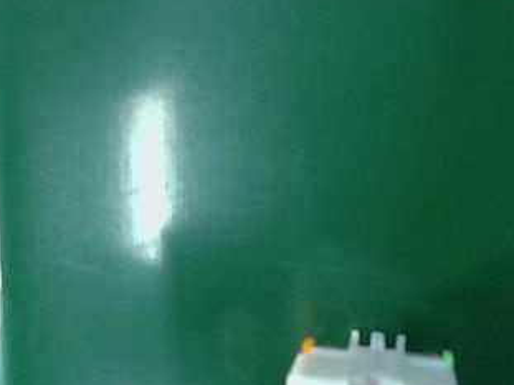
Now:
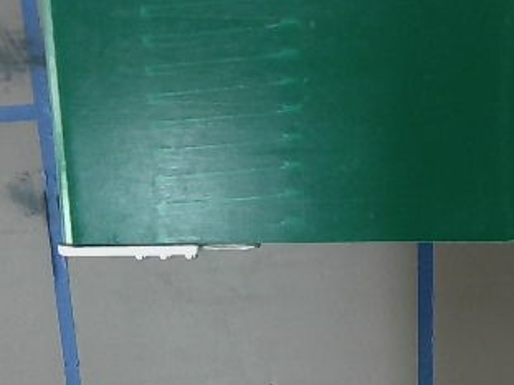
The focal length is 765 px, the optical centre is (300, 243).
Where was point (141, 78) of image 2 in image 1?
[210, 254]
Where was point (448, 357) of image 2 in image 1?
out of view
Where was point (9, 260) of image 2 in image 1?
out of view
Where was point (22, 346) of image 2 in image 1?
out of view
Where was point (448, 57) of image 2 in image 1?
out of view
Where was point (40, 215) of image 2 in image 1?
out of view
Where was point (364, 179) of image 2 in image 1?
out of view
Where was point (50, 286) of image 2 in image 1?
out of view
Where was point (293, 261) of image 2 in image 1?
out of view
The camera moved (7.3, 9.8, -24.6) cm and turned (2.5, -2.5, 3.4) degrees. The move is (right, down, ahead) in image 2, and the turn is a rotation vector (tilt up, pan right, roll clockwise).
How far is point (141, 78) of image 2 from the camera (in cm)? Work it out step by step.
Same point in image 1: (210, 254)
Lens distortion: small
Without the rotation = (210, 254) rotated by (-2.5, 2.5, -3.4) degrees = (245, 292)
Shift in y = 292 - 78 = 214 px
Pixels from centre = 292 - 243 = 49 px
Depth = (focal length * move down - pixels from centre * move ahead) / shift = (765 * 9.8 - 49 * (-24.6)) / 214 = (7497 - (-1205.4)) / 214 = 8702.4 / 214 = 40.7 cm
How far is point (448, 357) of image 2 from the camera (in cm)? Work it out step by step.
Same point in image 1: out of view, so can't triangulate
Depth: about 50.9 cm
